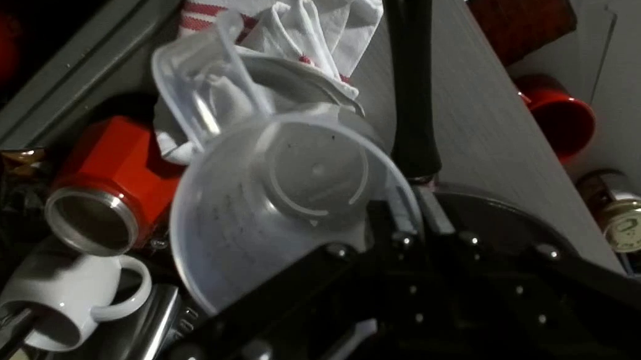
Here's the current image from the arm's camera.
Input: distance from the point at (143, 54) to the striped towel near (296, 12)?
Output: 14.8 cm
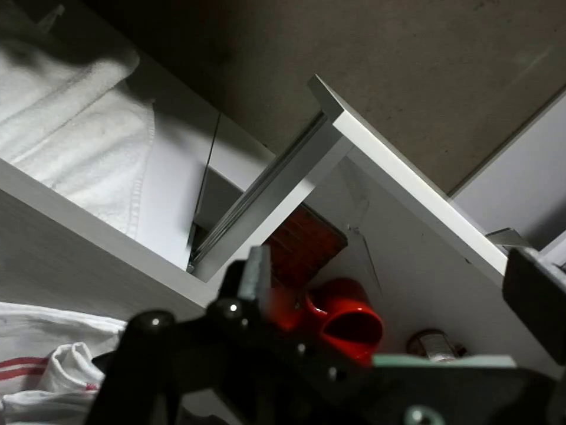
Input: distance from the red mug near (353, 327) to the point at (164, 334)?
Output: 52.5 cm
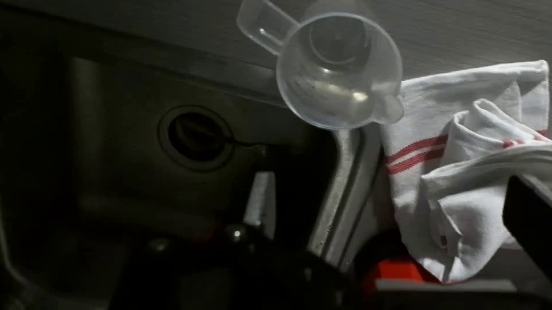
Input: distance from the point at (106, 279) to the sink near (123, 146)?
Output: 19.9 cm
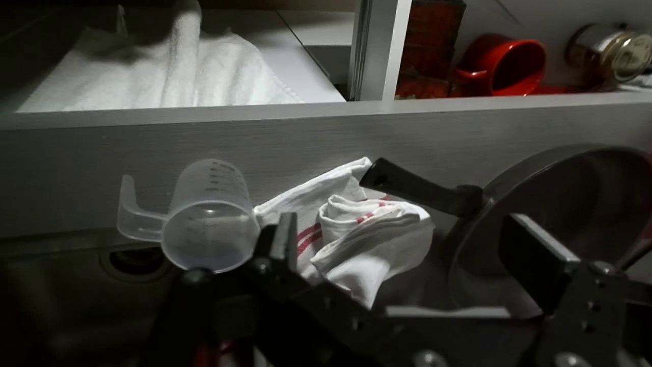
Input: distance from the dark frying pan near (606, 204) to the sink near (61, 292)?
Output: 88.4 cm
